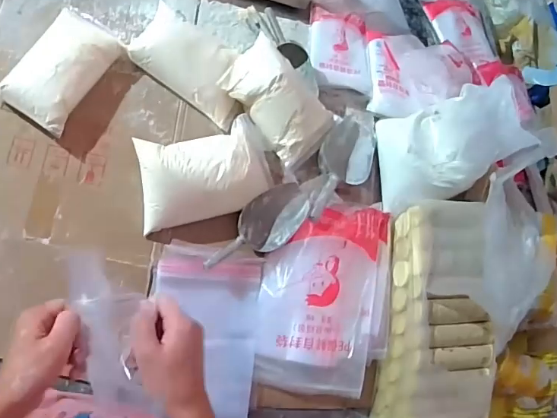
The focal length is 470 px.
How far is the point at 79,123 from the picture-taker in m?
0.864

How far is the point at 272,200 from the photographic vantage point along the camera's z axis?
3.208 ft

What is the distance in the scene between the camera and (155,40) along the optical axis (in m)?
0.915

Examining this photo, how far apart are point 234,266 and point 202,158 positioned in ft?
0.712

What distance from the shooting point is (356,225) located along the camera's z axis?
3.226 ft

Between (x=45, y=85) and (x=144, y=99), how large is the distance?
0.215 metres

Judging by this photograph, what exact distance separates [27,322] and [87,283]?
72 mm

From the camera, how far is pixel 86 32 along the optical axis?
2.859 feet

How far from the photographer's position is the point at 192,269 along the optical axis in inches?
33.82

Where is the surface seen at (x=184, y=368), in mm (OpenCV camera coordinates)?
(-75, 145, 405)

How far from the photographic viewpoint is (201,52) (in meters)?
0.942

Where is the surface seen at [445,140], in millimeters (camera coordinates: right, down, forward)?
(382, -130, 995)

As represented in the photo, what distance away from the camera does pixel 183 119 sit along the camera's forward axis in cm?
95.2

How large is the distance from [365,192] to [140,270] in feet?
1.797

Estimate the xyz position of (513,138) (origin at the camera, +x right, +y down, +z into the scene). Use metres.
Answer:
(0.586, -0.129, 1.028)

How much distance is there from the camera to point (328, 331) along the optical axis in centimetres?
94.1
